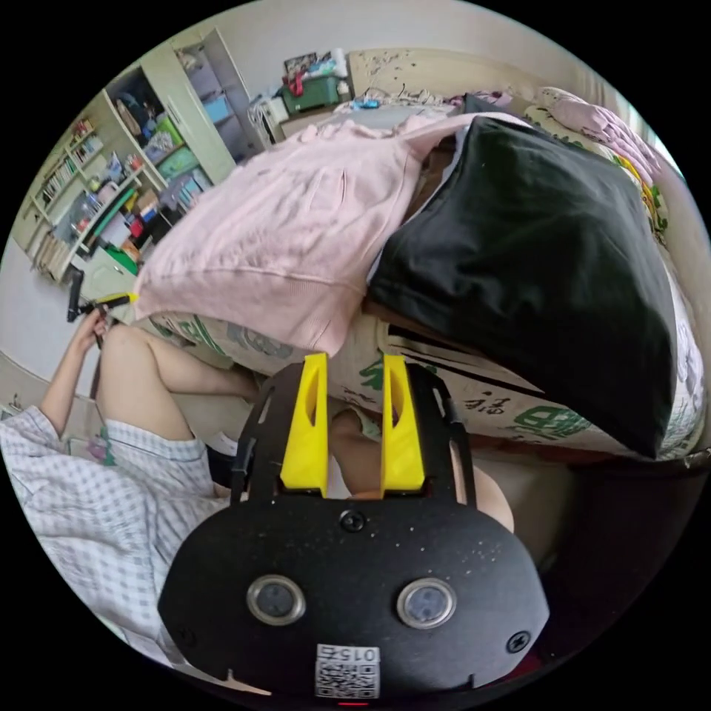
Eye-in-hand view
the spot at (469,202) camera depth (centimetres)	15.7
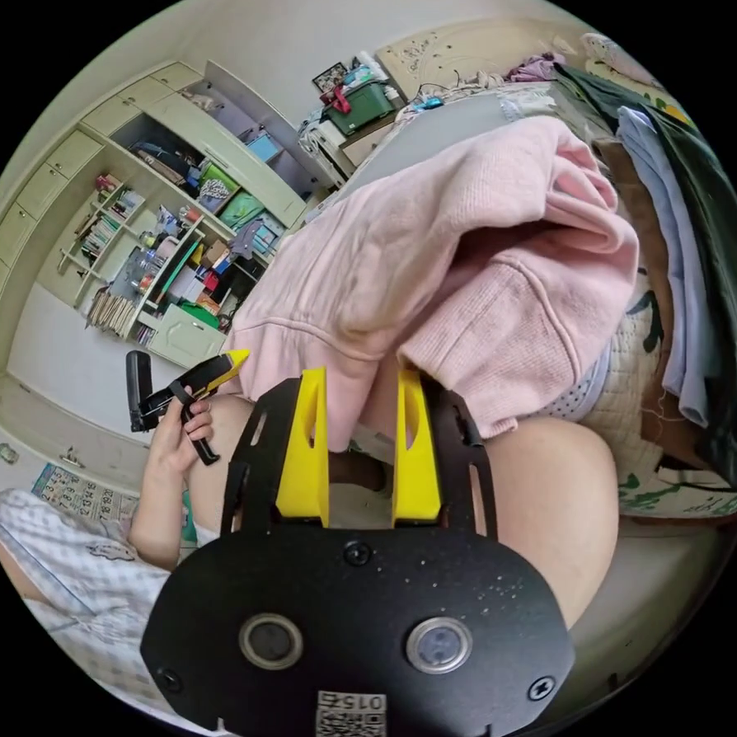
the spot at (158,299) camera depth (centimetres)	143.2
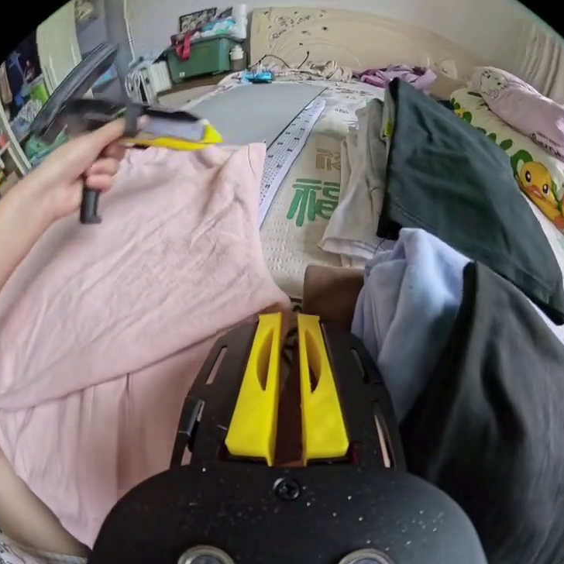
the spot at (159,180) camera depth (centimetres)	35.8
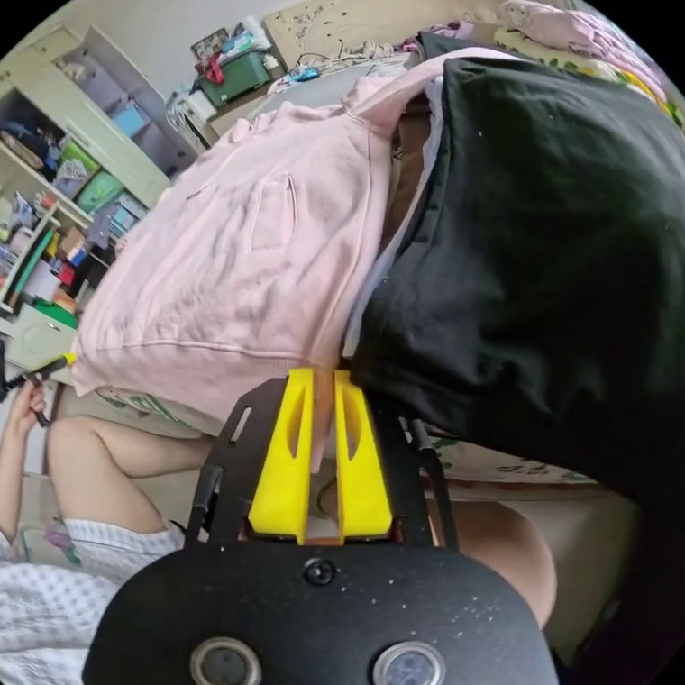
the spot at (359,234) camera depth (centimetres)	22.5
